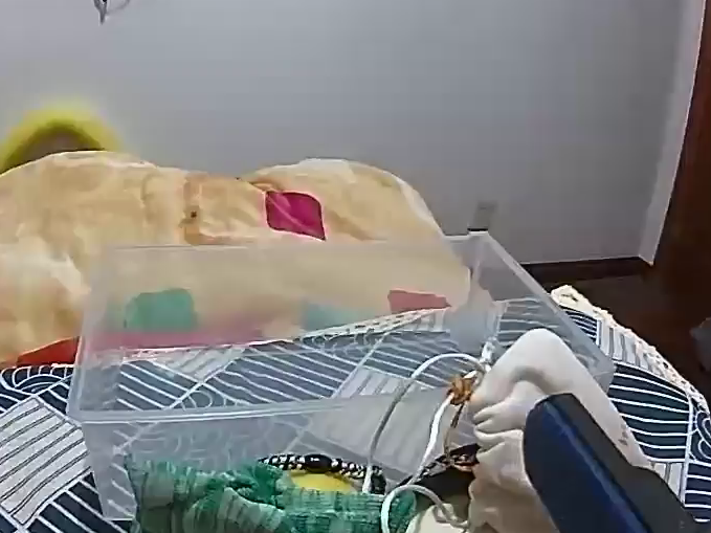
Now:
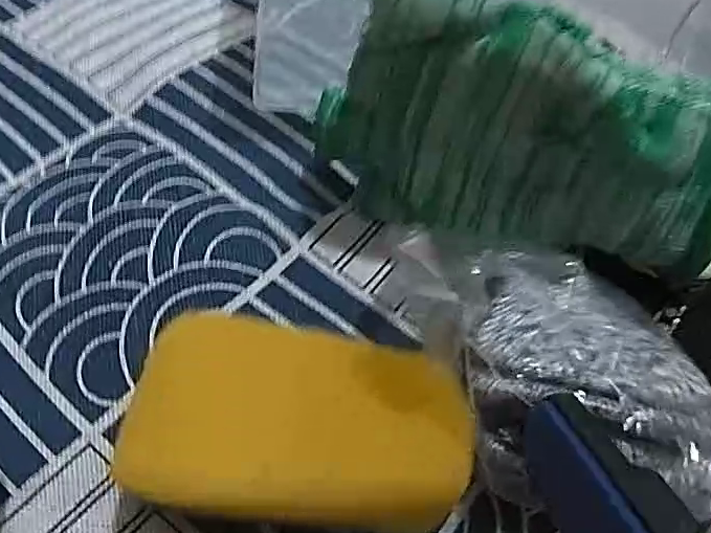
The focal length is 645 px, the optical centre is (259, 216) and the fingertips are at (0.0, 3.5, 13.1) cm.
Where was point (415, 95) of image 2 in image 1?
[172, 531]
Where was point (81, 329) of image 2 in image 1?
out of view
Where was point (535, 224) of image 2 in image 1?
out of view
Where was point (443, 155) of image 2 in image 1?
out of view
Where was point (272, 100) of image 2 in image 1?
[116, 512]
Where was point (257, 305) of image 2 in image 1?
out of view
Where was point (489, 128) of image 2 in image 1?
out of view
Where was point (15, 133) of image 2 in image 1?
out of view
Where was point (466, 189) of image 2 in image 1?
out of view
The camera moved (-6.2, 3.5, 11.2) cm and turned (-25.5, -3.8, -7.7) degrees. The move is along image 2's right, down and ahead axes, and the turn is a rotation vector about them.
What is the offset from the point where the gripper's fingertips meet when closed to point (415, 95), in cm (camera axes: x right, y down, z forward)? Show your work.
Match in image 1: (172, 531)
Lens distortion: too large to triangulate
Depth ≈ 14.5 cm
Right of the camera = (x - centre x) × depth / focal length = (415 - 259) × 14.5 / 645 = 3.5 cm
Down from the camera = (y - centre y) × depth / focal length = (95 - 216) × 14.5 / 645 = -2.7 cm
From the fingertips = (right, down, depth) - fingertips = (3.5, -2.7, 14.5) - (0.0, 3.5, 13.1) = (3.5, -6.2, 1.4) cm
If I closed now, would that point be between the fingertips? no
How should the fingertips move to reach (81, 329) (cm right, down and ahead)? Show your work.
Match in image 1: out of view, so can't triangulate
Depth ≈ 14.8 cm
Right of the camera ≈ -4.2 cm
Down from the camera ≈ 2.7 cm
From the fingertips = (right, down, depth) - fingertips = (-4.2, 2.7, 14.8) - (0.0, 3.5, 13.1) = (-4.2, -0.8, 1.7) cm
If I closed now, would that point be between the fingertips? no
